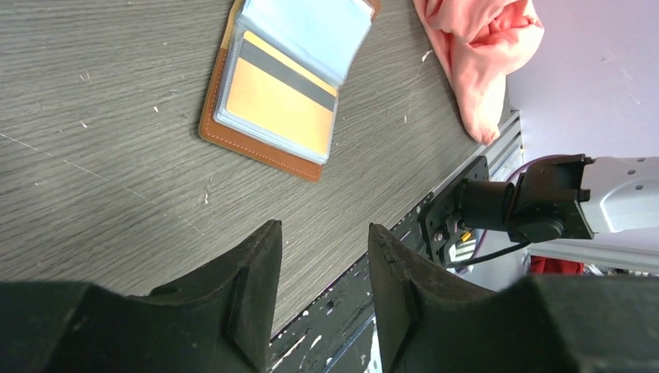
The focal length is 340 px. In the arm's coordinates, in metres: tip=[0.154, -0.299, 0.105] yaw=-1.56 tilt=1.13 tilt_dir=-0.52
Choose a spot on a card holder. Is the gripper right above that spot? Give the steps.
Card holder: pixel (262, 149)
Spot straight below the gripper: (221, 219)
Gap right in the image ≈ 0.023 m
Gap up in the image ≈ 0.046 m
Image right, in the arm's axes = (cos(yaw), sin(yaw)) = (cos(-1.56), sin(-1.56)) = (0.011, -1.000)
Image up, in the arm's axes = (-sin(yaw), cos(yaw)) = (1.000, 0.011)
Move = gap right × image right + gap up × image up = 0.023 × (0.011, -1.000) + 0.046 × (1.000, 0.011) = (0.046, -0.022) m
New position = tip + move = (0.154, -0.299) + (0.046, -0.022) = (0.200, -0.321) m
Length of the move = √(0.046² + (-0.022)²) = 0.051 m
Lined up (within 0.02 m)? 0.051 ≥ 0.02, so no
